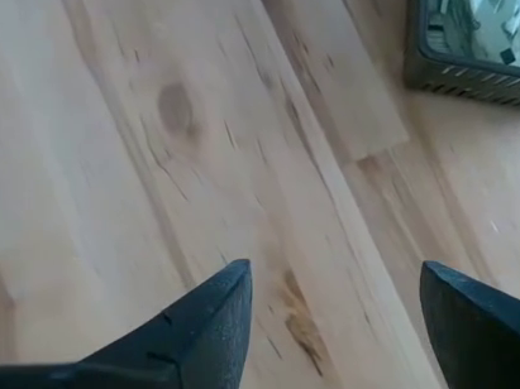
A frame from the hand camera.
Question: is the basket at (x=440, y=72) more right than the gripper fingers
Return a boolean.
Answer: True

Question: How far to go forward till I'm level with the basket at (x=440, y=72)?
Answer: 11.4 centimetres.

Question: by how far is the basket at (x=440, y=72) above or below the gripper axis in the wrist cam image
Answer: 4.6 centimetres up.

